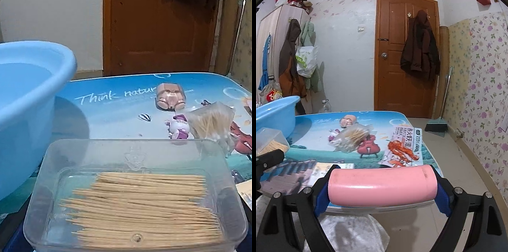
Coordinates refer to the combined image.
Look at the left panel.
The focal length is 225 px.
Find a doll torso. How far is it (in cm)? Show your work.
Pixel: (170, 96)
Endpoints: (155, 97), (186, 98)
Apparent span = √((186 − 155)² + (98 − 97)²) = 31 px
Actual span ≈ 4.2 cm
Depth = focal length × actual span ÷ apparent span = 225 × 4.2 ÷ 31 = 30.5 cm
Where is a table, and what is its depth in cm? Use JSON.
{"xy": [99, 106], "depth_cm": 31.2}
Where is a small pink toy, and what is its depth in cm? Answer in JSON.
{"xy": [179, 129], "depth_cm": 24.6}
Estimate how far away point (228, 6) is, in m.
1.398
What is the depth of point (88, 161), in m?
0.104
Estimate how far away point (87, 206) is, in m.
0.087
